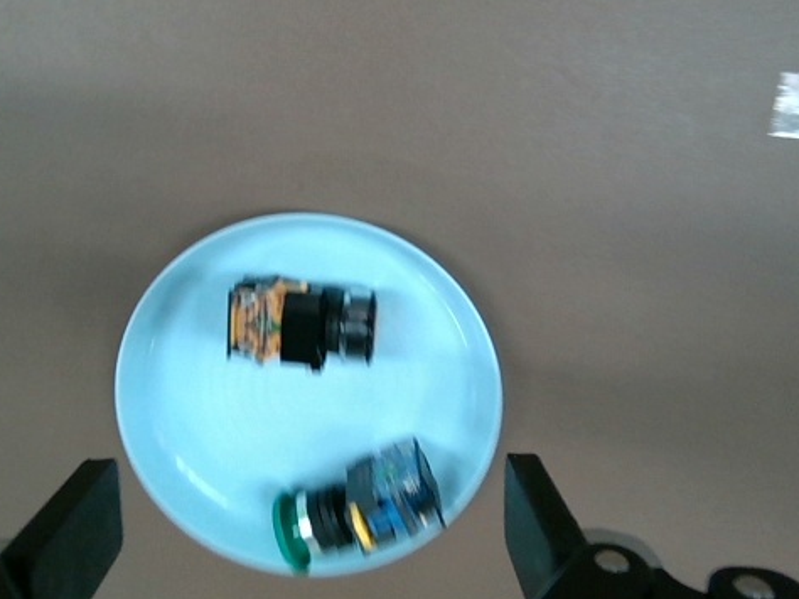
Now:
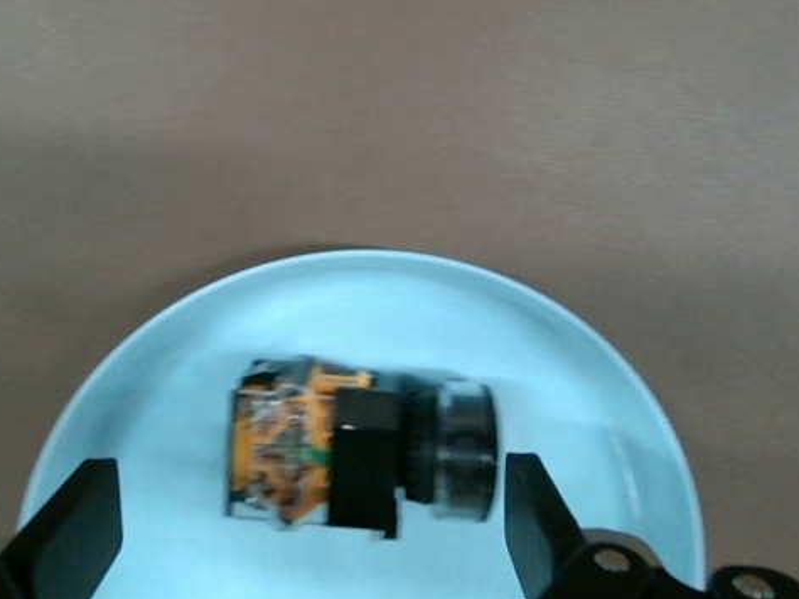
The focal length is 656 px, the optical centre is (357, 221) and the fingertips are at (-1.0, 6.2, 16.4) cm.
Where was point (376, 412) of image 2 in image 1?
[308, 305]
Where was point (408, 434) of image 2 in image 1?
[325, 317]
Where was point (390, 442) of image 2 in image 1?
[315, 321]
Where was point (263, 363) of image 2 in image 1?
[250, 277]
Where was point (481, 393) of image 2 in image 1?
[369, 296]
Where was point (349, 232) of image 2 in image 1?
[300, 200]
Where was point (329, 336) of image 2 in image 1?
[287, 262]
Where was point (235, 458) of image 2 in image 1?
[232, 328]
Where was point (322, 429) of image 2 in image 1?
[278, 314]
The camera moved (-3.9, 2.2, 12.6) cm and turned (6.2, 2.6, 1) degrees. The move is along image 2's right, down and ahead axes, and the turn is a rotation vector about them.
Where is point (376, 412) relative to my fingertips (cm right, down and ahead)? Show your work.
Same point in image 1: (308, 305)
Lens distortion: small
Without the rotation = (308, 305) rotated by (-6.2, -2.6, -1) degrees = (279, 380)
Shift in x = 279 - 376 = -97 px
Pixels from centre = 279 - 357 = -78 px
Depth = (focal length * move right - pixels from centre * move ahead) / shift = (656 * (-3.9) - (-78) * 12.6) / (-97) = (-2558.4 - (-982.8)) / (-97) = -1575.6 / (-97) = 16.2 cm
Right of the camera = (x - centre x) * depth / focal length = (376 - 357) * 16.2 / 656 = 0.5 cm
Down from the camera = (y - centre y) * depth / focal length = (412 - 221) * 16.2 / 656 = 4.7 cm
Offset = (right, down, depth) - fingertips = (0.5, 4.7, 16.2) - (-1.0, 6.2, 16.4) = (1.5, -1.5, -0.2) cm
Between the fingers? maybe
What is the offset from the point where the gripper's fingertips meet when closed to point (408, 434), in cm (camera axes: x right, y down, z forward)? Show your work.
Same point in image 1: (325, 317)
Lens distortion: small
Without the rotation = (325, 317) rotated by (-6.2, -2.6, -1) degrees = (296, 392)
Shift in x = 296 - 408 = -112 px
Pixels from centre = 296 - 357 = -61 px
Depth = (focal length * move right - pixels from centre * move ahead) / shift = (656 * (-3.9) - (-61) * 12.6) / (-112) = (-2558.4 - (-768.6)) / (-112) = -1789.8 / (-112) = 16.0 cm
Right of the camera = (x - centre x) * depth / focal length = (408 - 357) * 16.0 / 656 = 1.2 cm
Down from the camera = (y - centre y) * depth / focal length = (434 - 221) * 16.0 / 656 = 5.2 cm
Offset = (right, down, depth) - fingertips = (1.2, 5.2, 16.0) - (-1.0, 6.2, 16.4) = (2.2, -1.0, -0.4) cm
Between the fingers? maybe
